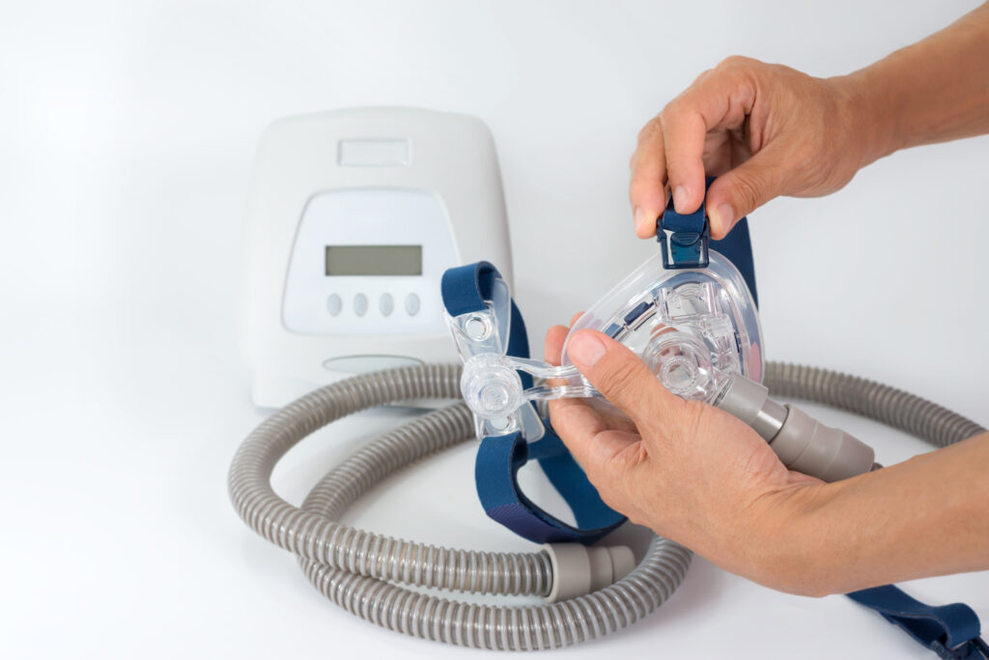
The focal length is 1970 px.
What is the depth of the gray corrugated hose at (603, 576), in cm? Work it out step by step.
Edge pixels: (246, 439), (983, 429)
Actual span ≈ 34.8 cm
Span in the image = √((983 − 246)² + (439 − 429)²) = 737 px
Depth = focal length × actual span ÷ span in the image = 1970 × 34.8 ÷ 737 = 93.0 cm
